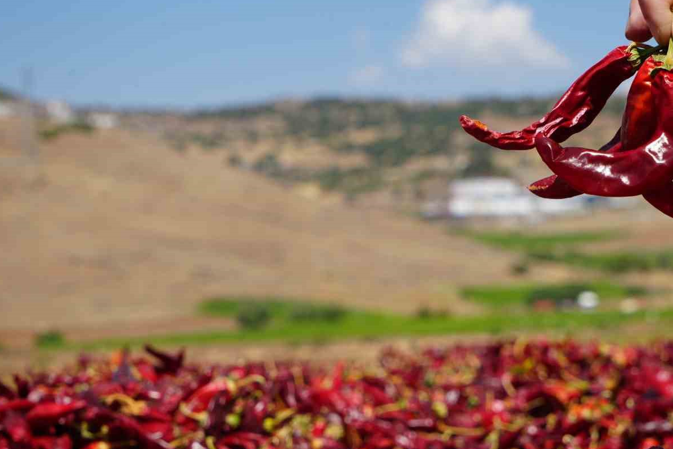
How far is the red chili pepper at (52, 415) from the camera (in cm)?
308.0
